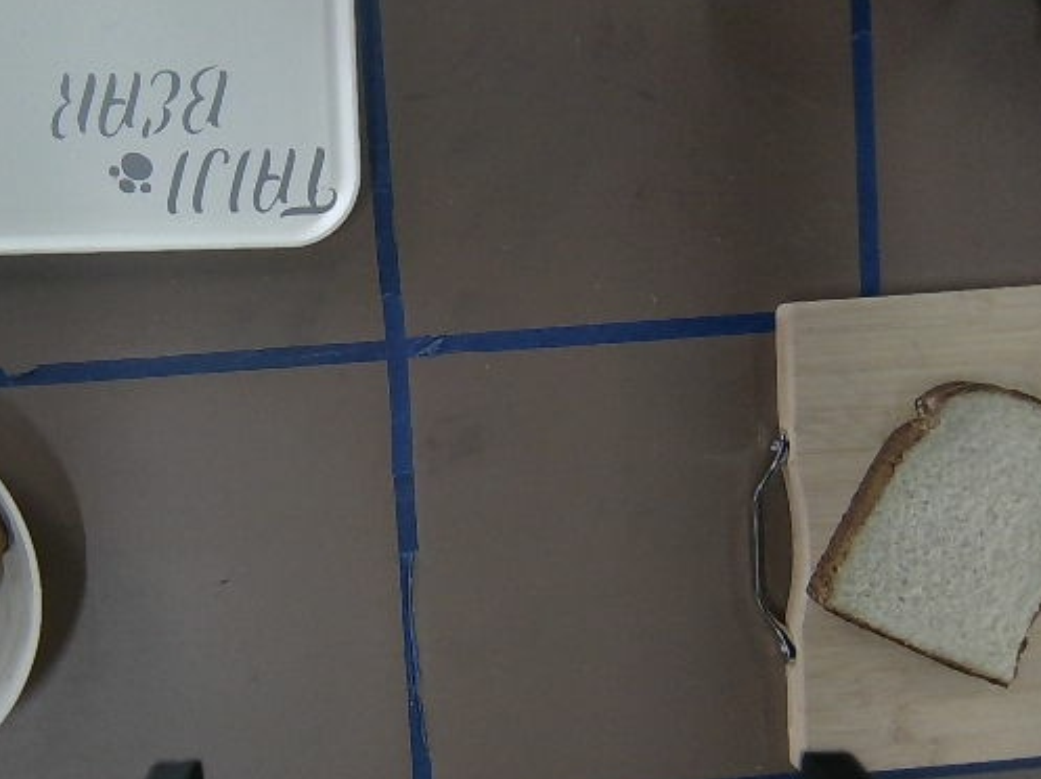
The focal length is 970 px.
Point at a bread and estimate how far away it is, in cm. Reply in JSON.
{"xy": [956, 537], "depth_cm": 46.7}
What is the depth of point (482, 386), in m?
0.479
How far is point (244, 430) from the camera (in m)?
0.477
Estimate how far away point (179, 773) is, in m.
0.139
